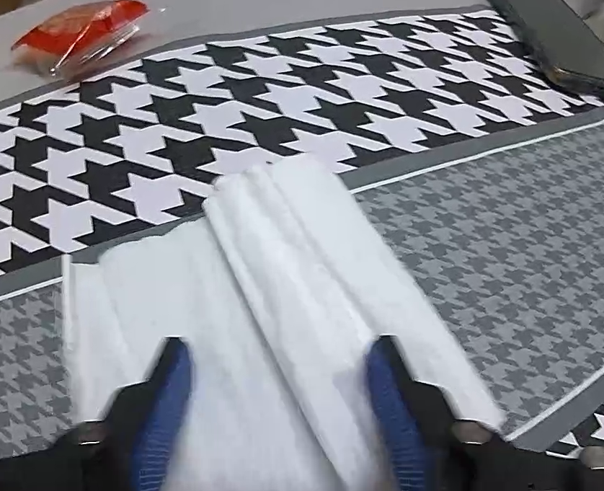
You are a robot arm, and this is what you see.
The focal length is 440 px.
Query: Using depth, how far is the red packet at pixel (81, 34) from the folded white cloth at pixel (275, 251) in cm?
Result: ~16.7 centimeters.
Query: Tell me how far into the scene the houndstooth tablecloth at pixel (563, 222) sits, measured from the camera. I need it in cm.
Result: ~16.5 centimeters.
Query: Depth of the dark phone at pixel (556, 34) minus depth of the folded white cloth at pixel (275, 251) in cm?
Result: ~10.3 centimeters.
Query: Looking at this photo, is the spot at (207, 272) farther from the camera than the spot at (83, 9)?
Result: No.
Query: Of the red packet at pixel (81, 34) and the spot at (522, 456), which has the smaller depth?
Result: The spot at (522, 456).
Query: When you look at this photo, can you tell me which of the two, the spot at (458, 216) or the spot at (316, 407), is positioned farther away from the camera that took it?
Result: The spot at (458, 216).
